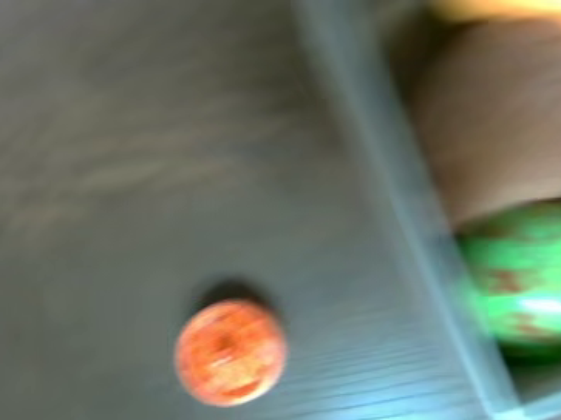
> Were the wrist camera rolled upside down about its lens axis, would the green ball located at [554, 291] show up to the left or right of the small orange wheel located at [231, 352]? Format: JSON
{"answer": "left"}
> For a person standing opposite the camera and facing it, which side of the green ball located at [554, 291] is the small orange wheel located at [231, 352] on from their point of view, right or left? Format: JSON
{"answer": "right"}
